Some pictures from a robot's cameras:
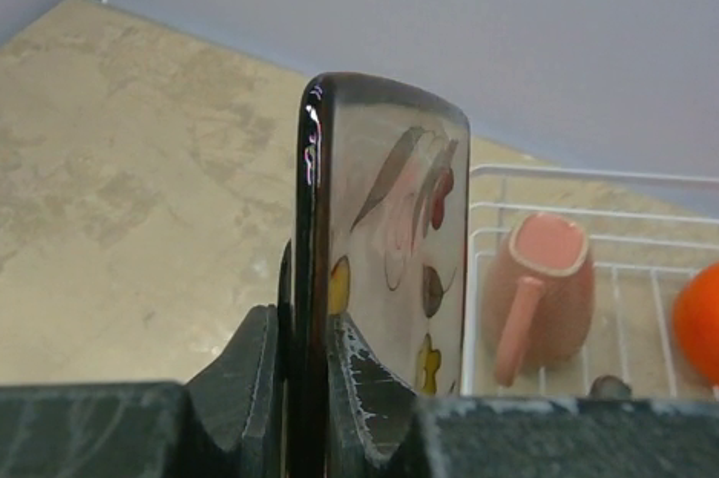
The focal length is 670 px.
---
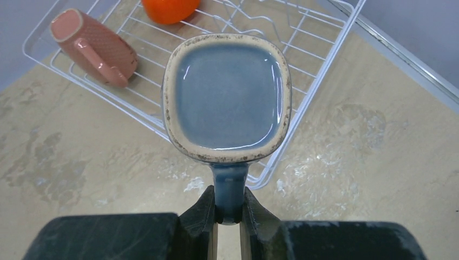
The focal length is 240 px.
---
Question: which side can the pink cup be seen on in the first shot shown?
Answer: right

